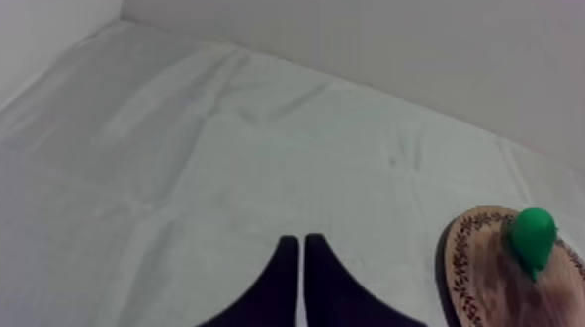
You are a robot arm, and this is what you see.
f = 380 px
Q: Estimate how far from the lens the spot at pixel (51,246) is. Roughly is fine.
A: 28 cm or so.
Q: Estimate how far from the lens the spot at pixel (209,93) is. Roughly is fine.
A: 52 cm or so.
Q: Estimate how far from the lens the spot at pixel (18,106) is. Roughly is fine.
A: 40 cm or so.
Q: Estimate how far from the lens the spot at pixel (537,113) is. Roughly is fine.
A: 65 cm or so.
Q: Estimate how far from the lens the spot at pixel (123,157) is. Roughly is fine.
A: 39 cm or so.
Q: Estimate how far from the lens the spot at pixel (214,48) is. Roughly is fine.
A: 63 cm or so.
